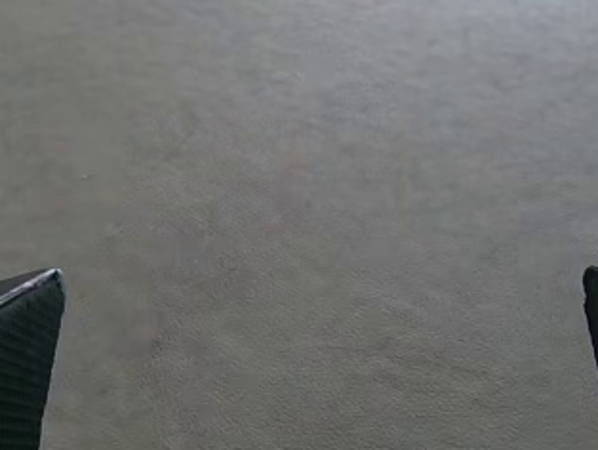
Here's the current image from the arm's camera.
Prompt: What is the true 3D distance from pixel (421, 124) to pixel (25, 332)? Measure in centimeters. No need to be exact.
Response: 10 cm

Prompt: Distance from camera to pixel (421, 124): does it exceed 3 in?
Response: yep

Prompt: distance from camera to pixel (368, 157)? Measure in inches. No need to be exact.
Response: 6 in

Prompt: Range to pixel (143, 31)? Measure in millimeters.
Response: 190 mm

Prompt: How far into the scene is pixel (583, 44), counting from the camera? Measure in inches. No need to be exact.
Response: 7 in

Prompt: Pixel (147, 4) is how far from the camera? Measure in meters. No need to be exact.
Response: 0.20 m

